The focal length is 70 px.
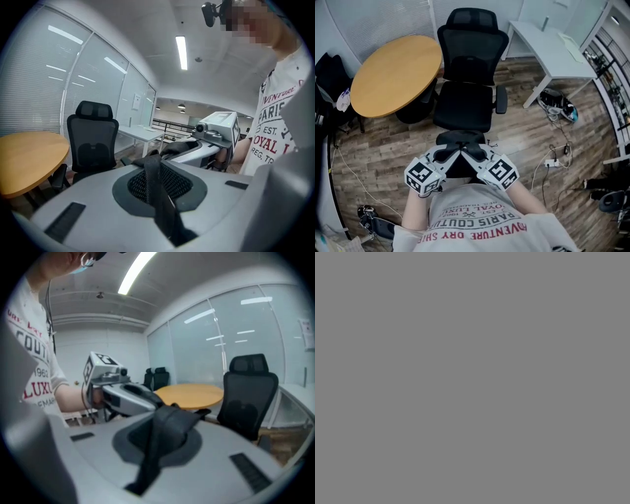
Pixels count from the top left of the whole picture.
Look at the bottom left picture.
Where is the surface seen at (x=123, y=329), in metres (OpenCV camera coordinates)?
(-1.216, -1.604, 2.181)

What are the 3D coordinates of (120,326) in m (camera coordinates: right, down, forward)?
(-1.324, -1.748, 2.121)

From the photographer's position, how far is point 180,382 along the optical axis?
1710 millimetres

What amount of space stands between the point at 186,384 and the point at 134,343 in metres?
2.133

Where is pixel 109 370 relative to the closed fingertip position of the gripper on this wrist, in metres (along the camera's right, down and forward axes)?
(-0.108, -0.067, 0.049)

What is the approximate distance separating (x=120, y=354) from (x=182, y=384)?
203.0 cm

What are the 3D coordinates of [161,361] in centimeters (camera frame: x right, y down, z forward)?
(7.6, -43.2, 211.7)

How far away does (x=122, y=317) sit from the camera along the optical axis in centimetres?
162.2

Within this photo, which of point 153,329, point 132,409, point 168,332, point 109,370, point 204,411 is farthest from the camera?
point 153,329

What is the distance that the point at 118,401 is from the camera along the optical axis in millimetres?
113

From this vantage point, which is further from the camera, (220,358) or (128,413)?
(220,358)

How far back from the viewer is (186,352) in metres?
1.470

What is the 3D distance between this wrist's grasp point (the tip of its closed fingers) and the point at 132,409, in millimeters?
34

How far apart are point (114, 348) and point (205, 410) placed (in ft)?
8.572

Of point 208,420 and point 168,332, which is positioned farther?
point 168,332

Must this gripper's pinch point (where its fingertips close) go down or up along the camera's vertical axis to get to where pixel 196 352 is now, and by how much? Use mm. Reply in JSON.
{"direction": "up", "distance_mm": 519}

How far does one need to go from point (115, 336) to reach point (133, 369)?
125.5cm

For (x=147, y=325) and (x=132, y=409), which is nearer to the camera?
(x=132, y=409)

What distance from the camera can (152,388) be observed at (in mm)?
2301

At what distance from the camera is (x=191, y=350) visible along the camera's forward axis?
1367 millimetres

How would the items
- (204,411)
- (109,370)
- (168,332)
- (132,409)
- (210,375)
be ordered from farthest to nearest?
1. (168,332)
2. (210,375)
3. (204,411)
4. (109,370)
5. (132,409)

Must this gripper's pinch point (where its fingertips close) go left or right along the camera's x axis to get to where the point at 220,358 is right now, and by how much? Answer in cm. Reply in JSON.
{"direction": "right", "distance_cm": 102.7}

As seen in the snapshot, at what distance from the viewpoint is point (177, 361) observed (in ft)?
5.531

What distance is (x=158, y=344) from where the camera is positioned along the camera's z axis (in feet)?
6.859

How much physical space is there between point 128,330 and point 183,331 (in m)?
1.934

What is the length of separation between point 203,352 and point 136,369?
6.605 ft

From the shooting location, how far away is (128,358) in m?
2.292
